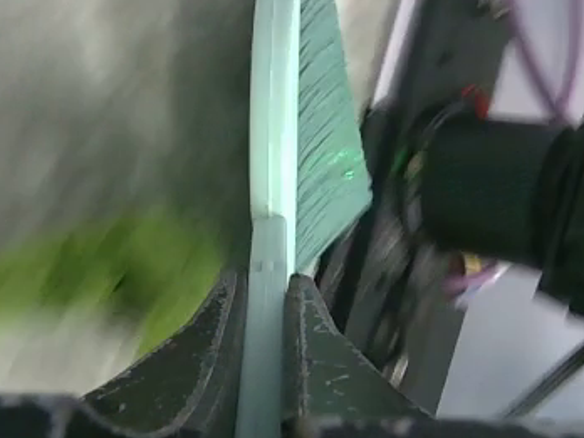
Q1. From where the camera is, is point <385, 245> the more distant one compared to point <433, 334>?
A1. No.

Q2. What's farther from the viewpoint: point <346, 302> or point <507, 292>?
A2. Point <507, 292>.

Q3. depth of point <563, 219>
Report lengths in m.
A3. 0.230m.

